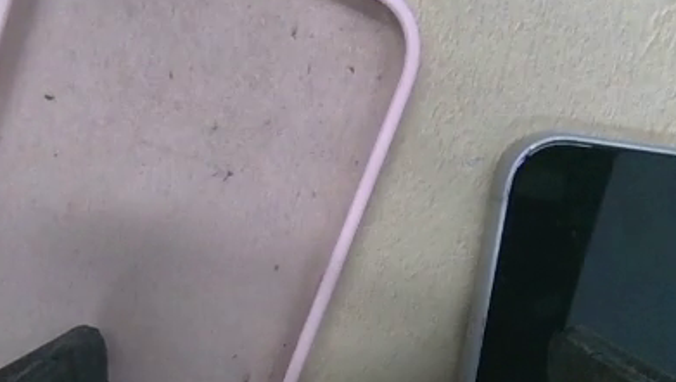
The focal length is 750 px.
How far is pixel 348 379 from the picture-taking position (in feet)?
0.541

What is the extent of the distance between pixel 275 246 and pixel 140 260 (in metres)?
0.028

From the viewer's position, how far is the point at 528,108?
0.533 feet

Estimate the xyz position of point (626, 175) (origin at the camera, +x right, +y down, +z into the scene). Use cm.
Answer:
(6.1, -0.3, 16.1)

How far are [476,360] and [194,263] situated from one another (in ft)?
0.211

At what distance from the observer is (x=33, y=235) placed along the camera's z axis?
0.492 feet

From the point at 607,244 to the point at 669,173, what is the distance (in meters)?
0.020

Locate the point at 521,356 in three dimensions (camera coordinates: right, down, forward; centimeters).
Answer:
(4.0, 3.7, 16.3)

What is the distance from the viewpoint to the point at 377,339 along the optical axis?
0.541ft

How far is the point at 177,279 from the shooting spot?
0.511 feet

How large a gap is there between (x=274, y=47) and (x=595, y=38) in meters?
0.068

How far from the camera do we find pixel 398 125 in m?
0.158

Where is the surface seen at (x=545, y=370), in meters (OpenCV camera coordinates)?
(0.046, 0.040, 0.164)

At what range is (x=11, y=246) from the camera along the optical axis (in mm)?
149

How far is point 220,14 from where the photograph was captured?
0.491 feet

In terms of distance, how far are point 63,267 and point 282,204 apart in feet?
0.153

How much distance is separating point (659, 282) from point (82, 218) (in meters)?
0.125

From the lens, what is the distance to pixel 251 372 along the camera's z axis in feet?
0.529
